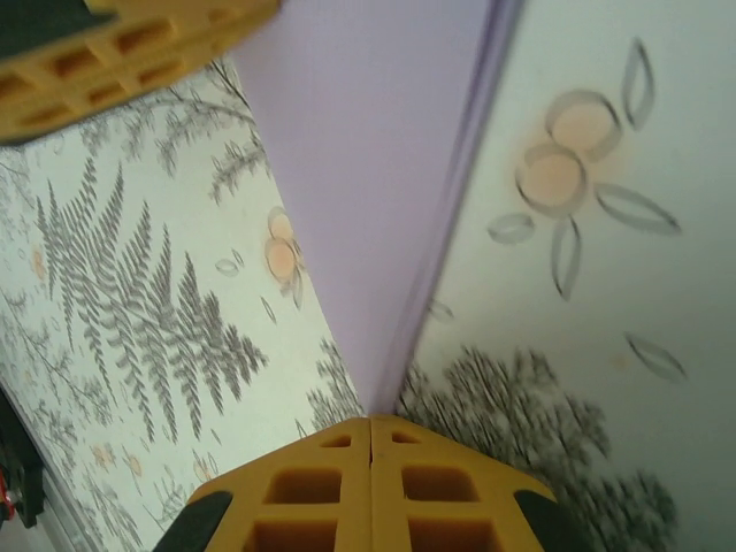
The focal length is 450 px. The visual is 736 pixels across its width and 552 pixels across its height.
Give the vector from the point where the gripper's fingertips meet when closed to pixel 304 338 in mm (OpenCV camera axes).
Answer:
(-15, -20, 11)

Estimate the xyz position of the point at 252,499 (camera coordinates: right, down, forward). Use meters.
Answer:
(-0.016, 0.031, 0.063)

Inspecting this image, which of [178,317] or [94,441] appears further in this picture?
[94,441]

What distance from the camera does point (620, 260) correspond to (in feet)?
0.198

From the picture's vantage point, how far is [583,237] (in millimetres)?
63

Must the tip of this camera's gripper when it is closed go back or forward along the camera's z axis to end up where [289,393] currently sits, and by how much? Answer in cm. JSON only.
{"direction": "forward", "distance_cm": 1.8}

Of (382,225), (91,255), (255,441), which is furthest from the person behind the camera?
(91,255)

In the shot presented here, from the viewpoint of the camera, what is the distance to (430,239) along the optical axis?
0.077 metres

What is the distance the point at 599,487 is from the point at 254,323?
0.082m

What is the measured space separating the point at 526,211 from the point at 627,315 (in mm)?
20

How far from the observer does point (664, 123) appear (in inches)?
2.15

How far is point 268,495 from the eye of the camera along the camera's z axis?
66mm

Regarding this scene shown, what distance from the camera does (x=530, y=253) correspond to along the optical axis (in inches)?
2.67

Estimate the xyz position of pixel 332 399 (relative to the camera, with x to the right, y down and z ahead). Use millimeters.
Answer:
(-8, 28, 102)

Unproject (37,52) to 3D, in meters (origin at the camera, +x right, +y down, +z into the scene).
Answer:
(-0.046, -0.031, 0.062)

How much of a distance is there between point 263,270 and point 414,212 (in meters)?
0.046

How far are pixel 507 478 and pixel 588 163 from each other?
1.83 inches

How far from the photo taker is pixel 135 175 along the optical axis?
0.458 feet

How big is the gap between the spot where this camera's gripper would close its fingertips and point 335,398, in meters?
0.013

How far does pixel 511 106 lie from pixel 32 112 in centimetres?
8.4

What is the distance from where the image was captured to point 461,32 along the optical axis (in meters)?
0.067

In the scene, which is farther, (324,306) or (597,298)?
(324,306)

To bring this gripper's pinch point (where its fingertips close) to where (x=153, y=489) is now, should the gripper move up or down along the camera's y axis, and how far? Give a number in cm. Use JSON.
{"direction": "down", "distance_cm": 5.2}

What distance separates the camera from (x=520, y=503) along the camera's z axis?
0.200 feet

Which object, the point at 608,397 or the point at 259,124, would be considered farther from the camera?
the point at 259,124

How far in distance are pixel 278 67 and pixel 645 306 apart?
7.9 centimetres

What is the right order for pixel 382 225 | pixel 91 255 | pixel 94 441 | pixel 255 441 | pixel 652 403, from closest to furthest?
pixel 652 403 < pixel 382 225 < pixel 255 441 < pixel 91 255 < pixel 94 441
